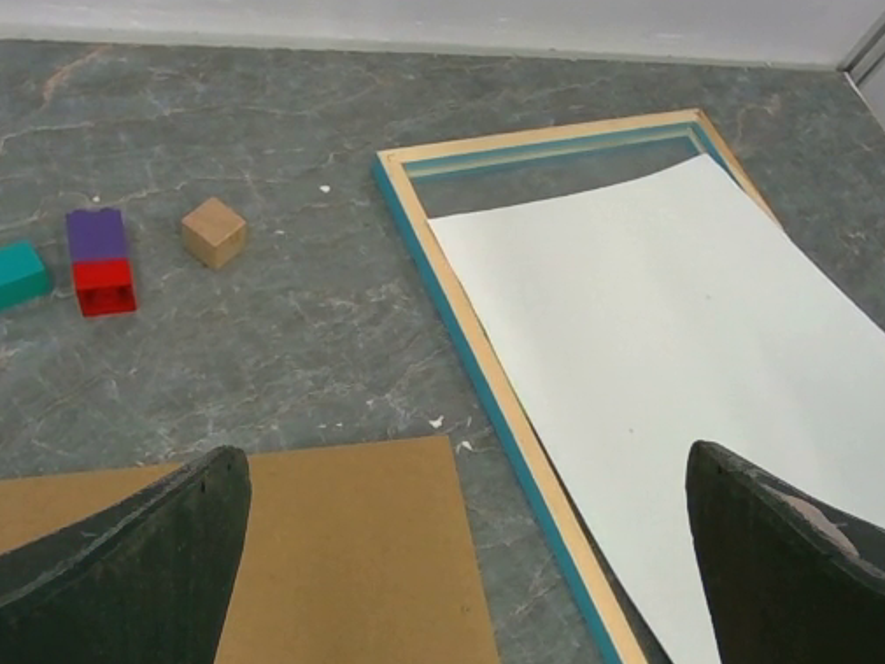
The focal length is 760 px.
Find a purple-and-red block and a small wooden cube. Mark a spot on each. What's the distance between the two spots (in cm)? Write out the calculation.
Purple-and-red block: pixel (93, 226), depth ≈ 46.7 cm
Small wooden cube: pixel (212, 225), depth ≈ 49.4 cm
Offset across the image ≈ 6.5 cm
Depth offset = 49.4 − 46.7 = 2.7 cm
Total distance = √(offset across the image² + depth offset²) = √(6.5² + 2.7²) = 7.0 cm
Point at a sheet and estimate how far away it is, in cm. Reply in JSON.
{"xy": [677, 335], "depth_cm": 60.3}
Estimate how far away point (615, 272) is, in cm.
61.5
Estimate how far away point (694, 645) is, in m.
0.481
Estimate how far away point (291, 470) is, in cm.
45.9
